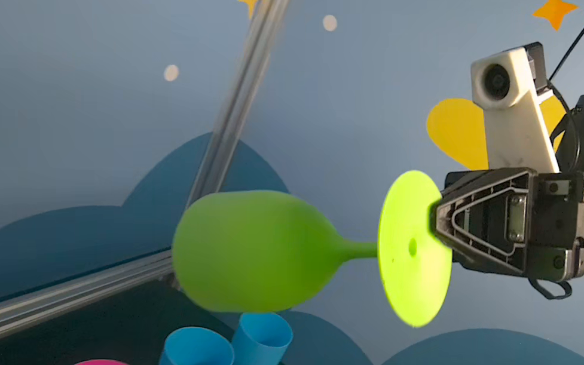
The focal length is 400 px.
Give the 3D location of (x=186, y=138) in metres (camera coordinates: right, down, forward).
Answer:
(-0.172, -0.064, 0.791)

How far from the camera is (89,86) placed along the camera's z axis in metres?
0.594

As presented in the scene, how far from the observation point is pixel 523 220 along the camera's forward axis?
225mm

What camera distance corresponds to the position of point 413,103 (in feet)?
2.314

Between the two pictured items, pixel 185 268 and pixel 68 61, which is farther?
pixel 68 61

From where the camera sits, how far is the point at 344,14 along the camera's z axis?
2.449 feet

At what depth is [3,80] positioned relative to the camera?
51.5cm

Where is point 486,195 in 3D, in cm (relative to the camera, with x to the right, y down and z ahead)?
(11.4, 0.7, 21.9)

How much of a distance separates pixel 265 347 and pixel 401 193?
44.7 centimetres

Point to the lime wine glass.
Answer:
[254,257]

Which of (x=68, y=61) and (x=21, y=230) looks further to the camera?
(x=21, y=230)

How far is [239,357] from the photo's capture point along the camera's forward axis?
23.52 inches

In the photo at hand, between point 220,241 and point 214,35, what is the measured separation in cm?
53.2

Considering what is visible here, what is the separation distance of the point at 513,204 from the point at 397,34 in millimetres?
543

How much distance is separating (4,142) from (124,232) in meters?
0.261

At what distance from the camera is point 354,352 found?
79.5cm

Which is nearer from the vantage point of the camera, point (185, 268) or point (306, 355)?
point (185, 268)

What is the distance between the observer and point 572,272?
21.4 cm
